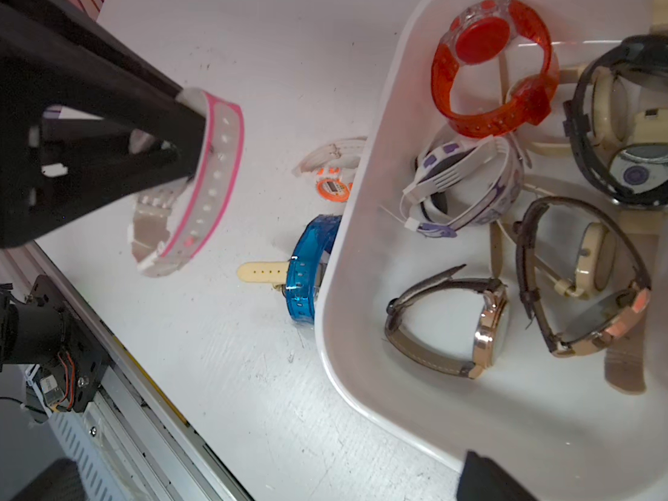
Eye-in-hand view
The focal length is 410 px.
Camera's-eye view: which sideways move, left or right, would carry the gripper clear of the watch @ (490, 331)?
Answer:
left
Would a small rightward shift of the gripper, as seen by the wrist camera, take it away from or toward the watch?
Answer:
toward
